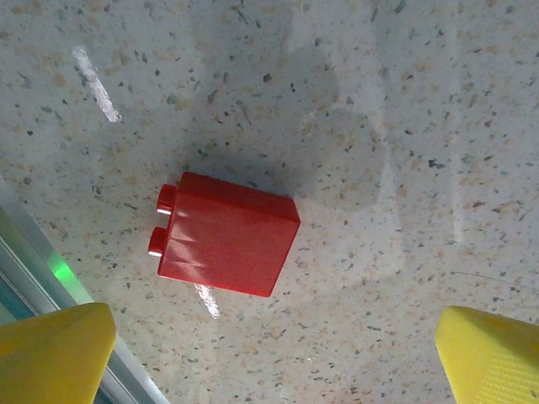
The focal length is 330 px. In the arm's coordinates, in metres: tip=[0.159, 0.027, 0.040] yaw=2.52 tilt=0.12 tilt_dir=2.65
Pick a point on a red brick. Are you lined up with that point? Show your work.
Red brick: pixel (228, 235)
Spot straight below the gripper: (268, 283)
Error right in the image: about -0.012 m
Error up in the image: about 0.018 m
Image right, in the arm's axes = (cos(yaw), sin(yaw)) = (cos(2.52), sin(2.52)) = (-0.813, 0.582)
Image up, in the arm's axes = (-sin(yaw), cos(yaw)) = (-0.582, -0.813)
Move = error right * image right + error up * image up = -0.012 * (-0.813, 0.582) + 0.018 * (-0.582, -0.813) = (-0.001, -0.022) m
Goal = tip + move = (0.159, 0.027) + (-0.001, -0.022) = (0.158, 0.005) m
Distance to move = sqrt((-0.001)^2 + (-0.022)^2) = 0.022 m
Lined up (within 0.02 m)? 0.022 >= 0.02, so no
